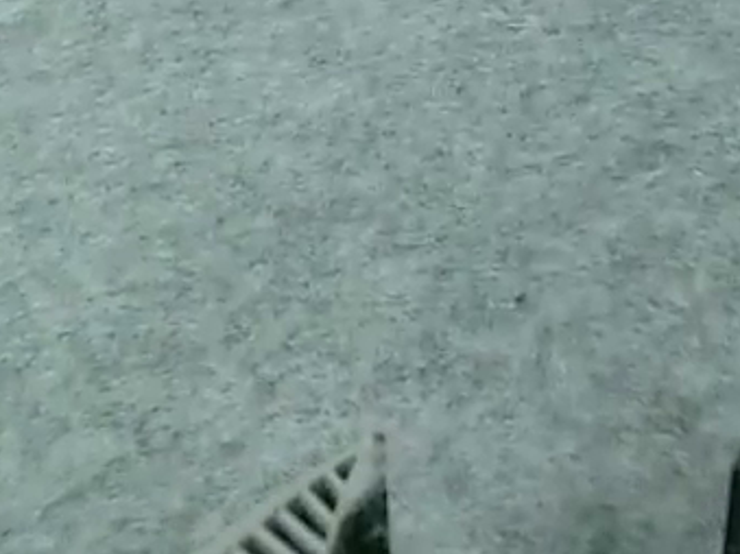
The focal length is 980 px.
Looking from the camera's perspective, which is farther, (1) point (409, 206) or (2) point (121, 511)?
(1) point (409, 206)

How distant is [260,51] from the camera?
1.158 feet

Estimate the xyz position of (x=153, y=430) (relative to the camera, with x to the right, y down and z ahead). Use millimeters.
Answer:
(-54, 39, 256)

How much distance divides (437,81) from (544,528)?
159mm

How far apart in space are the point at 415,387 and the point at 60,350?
0.337 feet

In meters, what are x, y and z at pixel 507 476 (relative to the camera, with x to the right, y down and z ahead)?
(0.031, 0.046, 0.223)

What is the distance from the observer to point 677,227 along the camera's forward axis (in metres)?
0.254

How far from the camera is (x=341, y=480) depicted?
11.7 centimetres

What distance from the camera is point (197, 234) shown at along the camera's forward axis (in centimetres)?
29.9

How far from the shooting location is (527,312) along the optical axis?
0.819 ft

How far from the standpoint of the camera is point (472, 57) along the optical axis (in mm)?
320

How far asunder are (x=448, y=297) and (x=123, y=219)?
0.364 ft

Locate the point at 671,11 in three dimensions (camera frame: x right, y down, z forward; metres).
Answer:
(0.097, -0.086, 0.310)

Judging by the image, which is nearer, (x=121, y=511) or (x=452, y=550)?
(x=452, y=550)

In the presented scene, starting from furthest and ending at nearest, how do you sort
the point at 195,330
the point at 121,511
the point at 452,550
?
the point at 195,330 → the point at 121,511 → the point at 452,550

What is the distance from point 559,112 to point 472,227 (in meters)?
0.051

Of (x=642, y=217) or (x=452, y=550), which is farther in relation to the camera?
(x=642, y=217)

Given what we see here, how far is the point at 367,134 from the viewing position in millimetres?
310

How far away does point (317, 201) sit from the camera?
0.295 meters

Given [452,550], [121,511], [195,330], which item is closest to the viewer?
[452,550]

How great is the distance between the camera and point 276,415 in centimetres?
24.9

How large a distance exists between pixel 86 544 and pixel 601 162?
16.6cm

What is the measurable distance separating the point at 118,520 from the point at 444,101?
0.155 m
